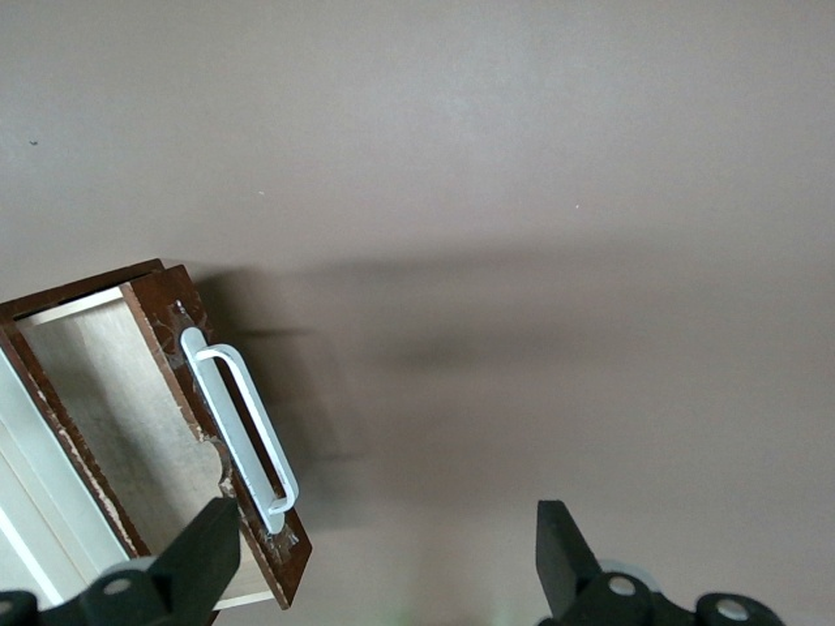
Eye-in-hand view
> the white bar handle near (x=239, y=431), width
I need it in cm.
Just about 4 cm.
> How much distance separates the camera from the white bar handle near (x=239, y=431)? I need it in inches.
18 in or so.
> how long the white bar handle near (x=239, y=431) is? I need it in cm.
18 cm end to end.
